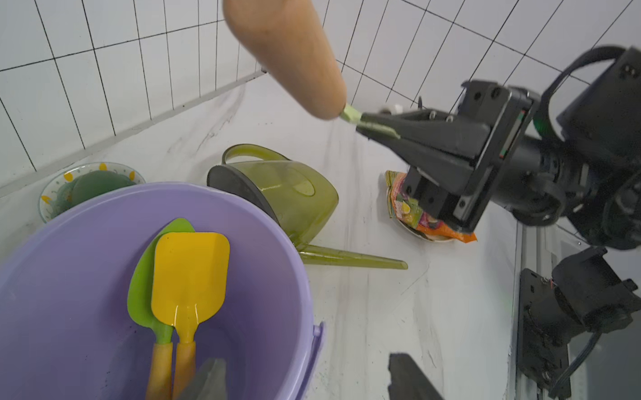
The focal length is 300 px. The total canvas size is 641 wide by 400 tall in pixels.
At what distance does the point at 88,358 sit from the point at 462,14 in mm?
747

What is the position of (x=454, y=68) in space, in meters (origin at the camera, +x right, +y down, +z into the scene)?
(0.274, -0.256, 0.653)

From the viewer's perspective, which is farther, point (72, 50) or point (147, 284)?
point (72, 50)

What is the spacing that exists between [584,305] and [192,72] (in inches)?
29.34

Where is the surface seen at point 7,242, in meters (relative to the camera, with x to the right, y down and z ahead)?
(-0.384, 0.049, 0.343)

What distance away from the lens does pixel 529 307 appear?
52.5 cm

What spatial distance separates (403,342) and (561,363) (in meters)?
0.241

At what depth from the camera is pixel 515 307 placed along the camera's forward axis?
1.750 feet

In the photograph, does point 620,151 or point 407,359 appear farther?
point 620,151

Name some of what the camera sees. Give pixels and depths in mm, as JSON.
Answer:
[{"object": "yellow shovel", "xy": [190, 275], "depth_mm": 248}, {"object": "green shovel", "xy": [141, 285], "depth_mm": 236}]

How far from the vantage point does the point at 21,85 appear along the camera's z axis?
1.210 ft

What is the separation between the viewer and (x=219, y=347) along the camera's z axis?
0.323 metres

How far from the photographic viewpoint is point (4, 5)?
1.043ft

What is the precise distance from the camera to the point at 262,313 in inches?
10.73

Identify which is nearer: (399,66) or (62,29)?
(62,29)

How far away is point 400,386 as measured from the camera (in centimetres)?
8.5

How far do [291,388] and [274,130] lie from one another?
530 millimetres

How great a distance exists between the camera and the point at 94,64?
43.9 cm
